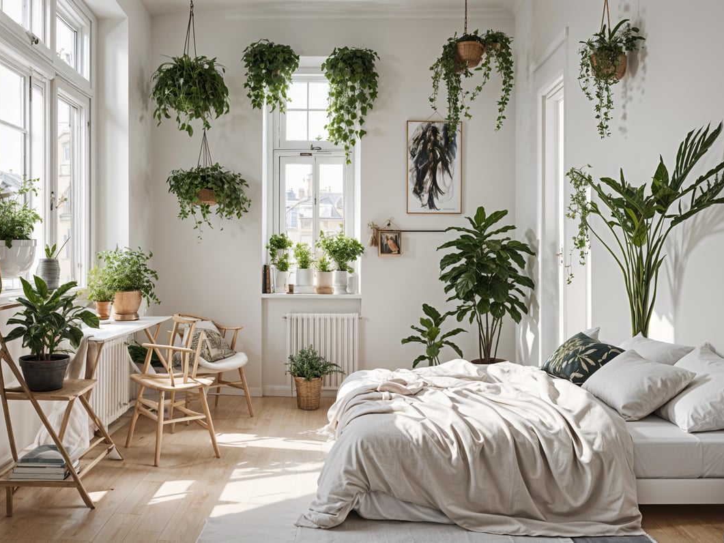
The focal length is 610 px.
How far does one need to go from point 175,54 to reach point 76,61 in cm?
103

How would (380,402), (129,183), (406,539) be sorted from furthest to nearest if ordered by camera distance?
(129,183), (380,402), (406,539)

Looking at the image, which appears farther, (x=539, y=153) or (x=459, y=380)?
(x=539, y=153)

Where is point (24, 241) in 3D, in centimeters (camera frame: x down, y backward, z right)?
(-15, -313, -174)

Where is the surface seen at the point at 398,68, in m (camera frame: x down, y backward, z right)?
(-1.75, -5.28, 0.32)

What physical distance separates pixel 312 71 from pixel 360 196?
1.24 m

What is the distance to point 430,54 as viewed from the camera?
529cm

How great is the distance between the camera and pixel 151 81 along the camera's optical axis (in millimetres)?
5175

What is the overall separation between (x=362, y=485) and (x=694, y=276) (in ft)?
5.96

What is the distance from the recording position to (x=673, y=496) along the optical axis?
8.20 ft

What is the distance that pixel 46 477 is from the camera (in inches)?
110

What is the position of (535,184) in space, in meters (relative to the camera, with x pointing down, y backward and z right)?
(-0.68, -4.80, 1.35)

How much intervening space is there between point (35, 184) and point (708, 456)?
3859mm

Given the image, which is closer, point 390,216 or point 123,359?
point 123,359

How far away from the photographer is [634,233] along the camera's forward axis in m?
3.11

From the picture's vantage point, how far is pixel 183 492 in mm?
3103

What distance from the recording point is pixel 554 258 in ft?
14.7

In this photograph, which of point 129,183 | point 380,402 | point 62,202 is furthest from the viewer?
point 129,183

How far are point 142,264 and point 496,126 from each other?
3.09m

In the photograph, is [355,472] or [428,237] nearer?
[355,472]

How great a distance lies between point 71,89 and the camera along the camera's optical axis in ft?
13.8

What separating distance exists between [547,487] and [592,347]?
0.98 metres

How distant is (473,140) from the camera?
17.5 ft
